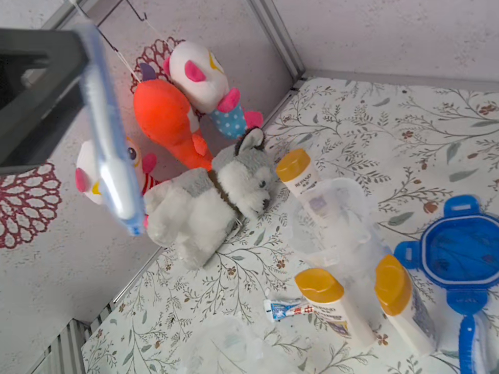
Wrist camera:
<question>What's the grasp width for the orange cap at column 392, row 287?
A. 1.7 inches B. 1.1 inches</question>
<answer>B.</answer>
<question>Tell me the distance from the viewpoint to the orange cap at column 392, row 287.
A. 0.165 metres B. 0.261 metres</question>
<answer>B.</answer>
